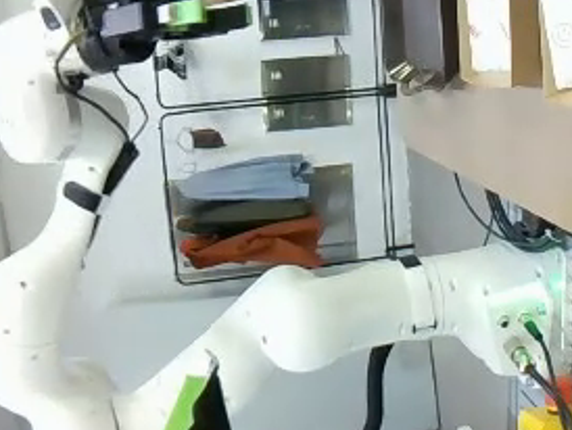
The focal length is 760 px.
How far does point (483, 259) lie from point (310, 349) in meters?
0.262

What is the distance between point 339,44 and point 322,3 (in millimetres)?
271

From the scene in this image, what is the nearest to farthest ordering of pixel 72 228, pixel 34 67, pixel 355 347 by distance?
pixel 34 67 < pixel 72 228 < pixel 355 347

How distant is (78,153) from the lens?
2.830ft

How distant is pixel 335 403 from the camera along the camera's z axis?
187.77 inches

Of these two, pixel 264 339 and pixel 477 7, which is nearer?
pixel 477 7

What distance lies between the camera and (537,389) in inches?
37.80

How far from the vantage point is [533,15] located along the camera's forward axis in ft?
1.976

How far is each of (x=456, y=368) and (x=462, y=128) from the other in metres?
3.595

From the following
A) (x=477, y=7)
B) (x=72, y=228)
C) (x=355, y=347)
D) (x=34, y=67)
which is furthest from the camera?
(x=355, y=347)

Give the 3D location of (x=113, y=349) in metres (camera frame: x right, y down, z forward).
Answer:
(-1.105, 0.850, 4.689)

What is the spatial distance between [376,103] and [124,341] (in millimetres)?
2160

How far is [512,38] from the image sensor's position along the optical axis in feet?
2.002

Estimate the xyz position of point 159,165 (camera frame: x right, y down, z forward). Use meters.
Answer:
(-0.764, -0.287, 4.513)

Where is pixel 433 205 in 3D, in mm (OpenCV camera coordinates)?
(785, -48, 3997)

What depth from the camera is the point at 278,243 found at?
4.417 meters

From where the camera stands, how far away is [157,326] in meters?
4.671

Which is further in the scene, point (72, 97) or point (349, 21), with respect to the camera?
point (349, 21)

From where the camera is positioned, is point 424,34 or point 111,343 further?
point 111,343

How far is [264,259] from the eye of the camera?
4446 mm

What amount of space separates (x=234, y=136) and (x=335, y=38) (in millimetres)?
837

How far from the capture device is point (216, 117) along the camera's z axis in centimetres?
445.4

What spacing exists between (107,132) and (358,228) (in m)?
3.848
